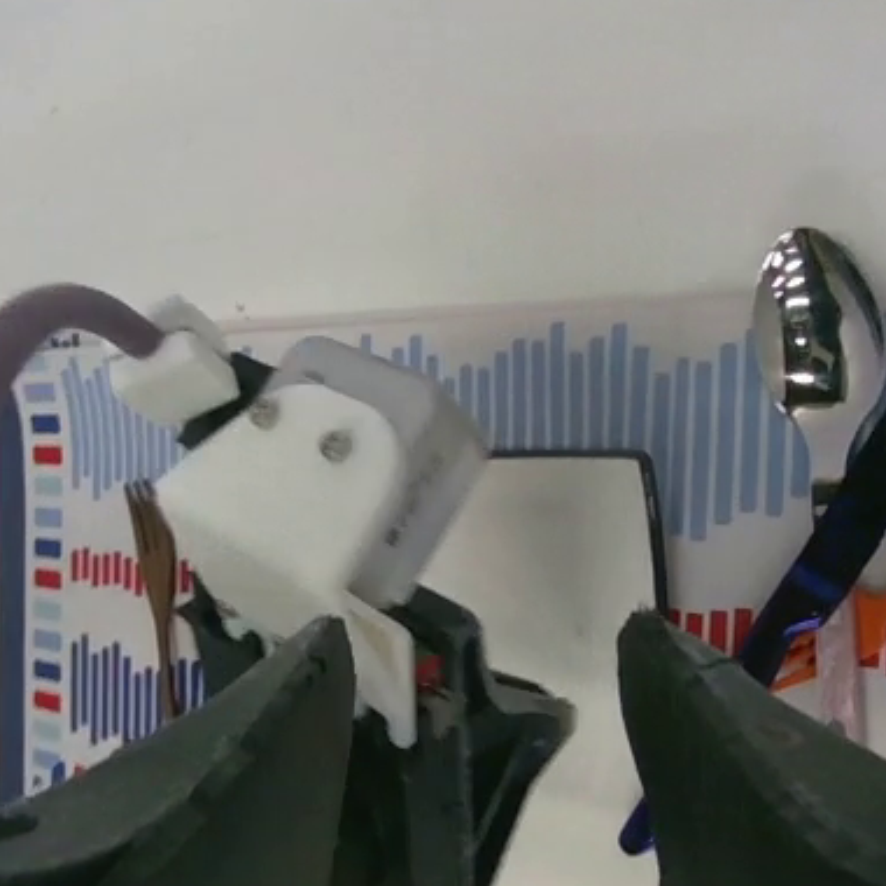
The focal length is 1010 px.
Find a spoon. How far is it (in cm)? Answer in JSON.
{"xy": [819, 320], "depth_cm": 30.9}
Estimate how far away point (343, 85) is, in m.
0.424
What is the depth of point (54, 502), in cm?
52.5
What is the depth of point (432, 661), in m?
0.212
